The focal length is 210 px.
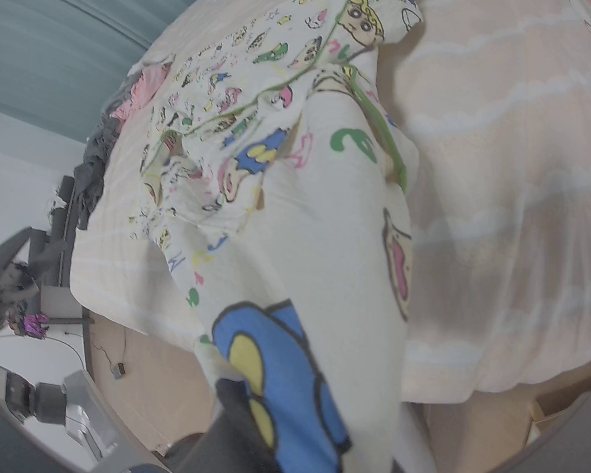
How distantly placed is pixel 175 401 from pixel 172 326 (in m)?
1.037

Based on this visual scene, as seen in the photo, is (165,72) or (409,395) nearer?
(409,395)

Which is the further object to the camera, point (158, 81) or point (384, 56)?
point (158, 81)

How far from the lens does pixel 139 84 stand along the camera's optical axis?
45.2cm

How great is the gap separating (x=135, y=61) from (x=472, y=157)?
2053 millimetres

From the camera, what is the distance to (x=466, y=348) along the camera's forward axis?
0.351ft

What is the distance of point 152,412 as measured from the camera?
92.7cm

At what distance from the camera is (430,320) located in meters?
0.120

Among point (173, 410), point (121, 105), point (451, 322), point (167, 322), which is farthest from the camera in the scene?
point (173, 410)

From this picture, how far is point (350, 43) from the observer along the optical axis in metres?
0.172

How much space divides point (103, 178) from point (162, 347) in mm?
891

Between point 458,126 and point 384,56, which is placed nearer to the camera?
point 458,126

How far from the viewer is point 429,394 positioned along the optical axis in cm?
11.6

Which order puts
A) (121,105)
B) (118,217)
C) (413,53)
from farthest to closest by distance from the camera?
(121,105) > (118,217) > (413,53)

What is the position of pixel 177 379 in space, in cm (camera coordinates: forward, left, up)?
(85.8, 57.1, -71.1)

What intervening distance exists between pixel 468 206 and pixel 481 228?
0.016 meters

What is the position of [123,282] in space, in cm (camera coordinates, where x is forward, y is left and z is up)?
(34.4, 33.5, -9.3)

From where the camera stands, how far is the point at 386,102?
0.150 meters

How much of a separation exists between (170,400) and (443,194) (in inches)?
54.54

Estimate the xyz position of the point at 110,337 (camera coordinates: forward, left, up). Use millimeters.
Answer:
(1358, 1561, -873)

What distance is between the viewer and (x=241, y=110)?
0.921 ft

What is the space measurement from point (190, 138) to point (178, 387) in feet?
3.708

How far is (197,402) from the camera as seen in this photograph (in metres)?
0.773
